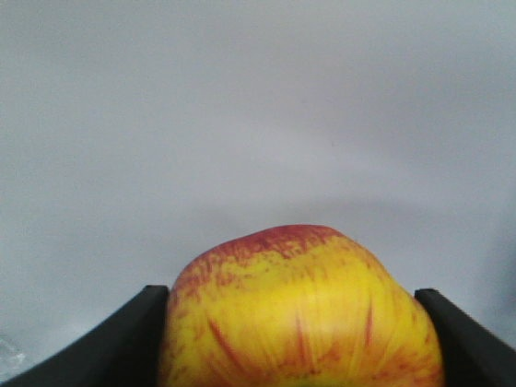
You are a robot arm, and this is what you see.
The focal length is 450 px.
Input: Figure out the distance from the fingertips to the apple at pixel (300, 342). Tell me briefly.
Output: The gap between the jaw tips and the apple at pixel (300, 342) is about 3.6cm.
